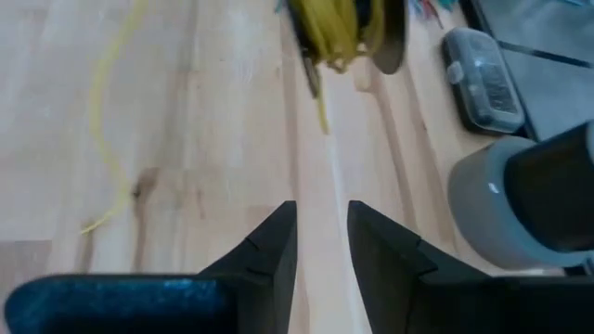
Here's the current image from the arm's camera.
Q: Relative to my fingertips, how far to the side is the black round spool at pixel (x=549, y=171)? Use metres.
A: right: 0.202
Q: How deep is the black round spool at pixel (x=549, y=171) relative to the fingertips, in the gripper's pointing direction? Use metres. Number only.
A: 0.137
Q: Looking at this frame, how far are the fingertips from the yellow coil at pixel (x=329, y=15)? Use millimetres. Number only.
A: 65
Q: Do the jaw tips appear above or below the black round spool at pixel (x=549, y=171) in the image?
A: below
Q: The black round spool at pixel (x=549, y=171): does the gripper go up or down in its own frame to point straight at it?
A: down
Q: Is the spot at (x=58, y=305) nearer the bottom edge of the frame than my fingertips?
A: yes
